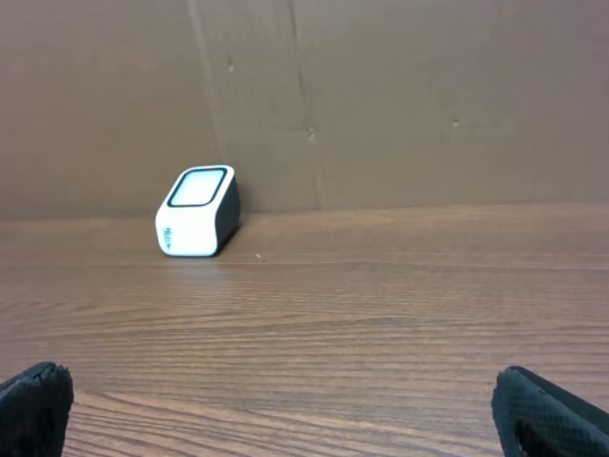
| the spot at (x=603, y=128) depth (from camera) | 521 millimetres. |
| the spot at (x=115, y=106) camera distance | 681 millimetres. |
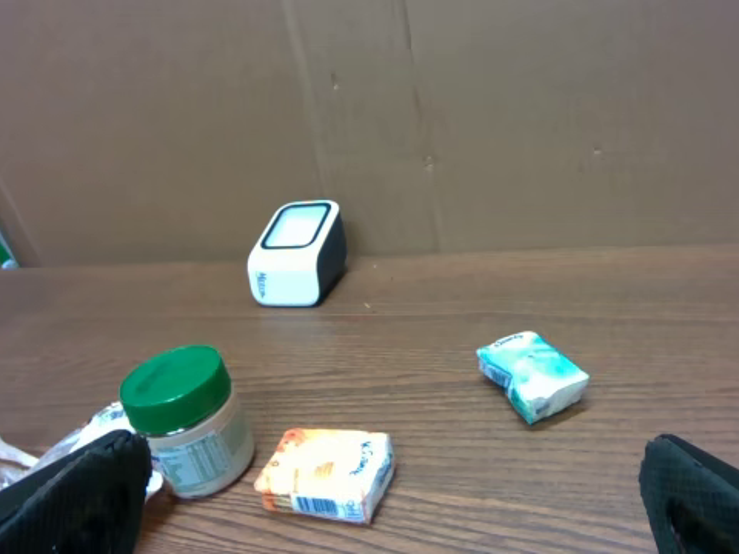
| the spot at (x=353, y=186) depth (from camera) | 660 millimetres. |
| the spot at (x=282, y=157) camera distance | 679 millimetres. |
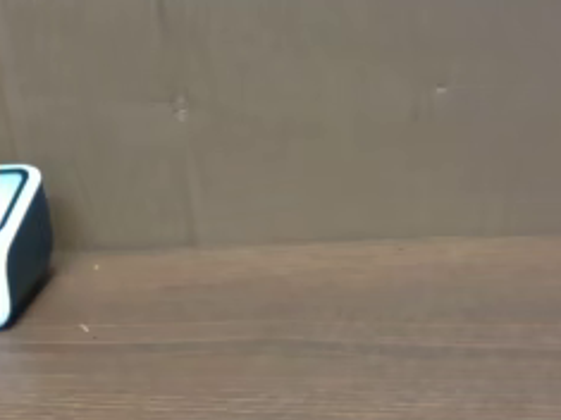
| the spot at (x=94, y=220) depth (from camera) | 666 millimetres. |
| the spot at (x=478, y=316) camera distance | 515 millimetres. |
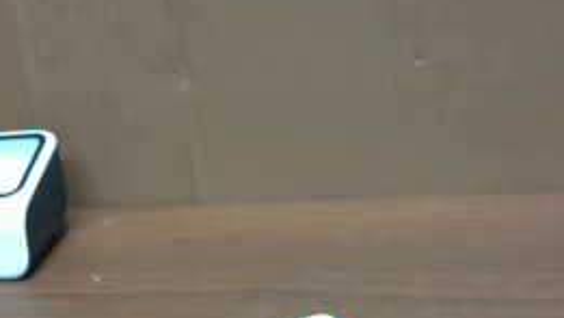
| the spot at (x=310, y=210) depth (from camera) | 621 millimetres. |
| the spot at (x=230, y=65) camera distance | 611 millimetres. |
